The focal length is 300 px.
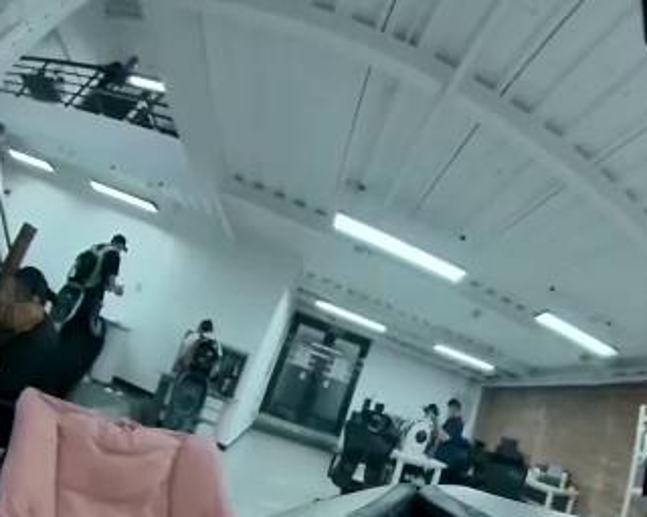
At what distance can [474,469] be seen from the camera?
2607 millimetres

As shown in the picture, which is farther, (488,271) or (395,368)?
(395,368)

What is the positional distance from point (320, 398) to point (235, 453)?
1.53m

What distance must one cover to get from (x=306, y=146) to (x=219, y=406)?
2949 millimetres

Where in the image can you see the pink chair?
(87,499)

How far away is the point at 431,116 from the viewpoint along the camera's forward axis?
1658 millimetres

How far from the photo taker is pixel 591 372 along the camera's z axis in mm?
3221

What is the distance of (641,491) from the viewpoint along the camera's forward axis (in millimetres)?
1269

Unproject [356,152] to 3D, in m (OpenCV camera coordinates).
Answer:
(0.237, -0.836, 2.436)

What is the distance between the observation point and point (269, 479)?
112.08 inches

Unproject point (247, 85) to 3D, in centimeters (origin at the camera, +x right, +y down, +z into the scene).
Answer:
(-59.5, -128.6, 229.8)

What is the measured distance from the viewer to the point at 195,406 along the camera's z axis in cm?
304.2

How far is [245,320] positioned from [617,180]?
13.667ft

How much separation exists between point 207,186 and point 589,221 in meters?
3.56

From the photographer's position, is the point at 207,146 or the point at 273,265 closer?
the point at 207,146

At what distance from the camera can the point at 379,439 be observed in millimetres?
2400

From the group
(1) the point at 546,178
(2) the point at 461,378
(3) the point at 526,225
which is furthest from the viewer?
(2) the point at 461,378

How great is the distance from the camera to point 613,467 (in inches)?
85.28
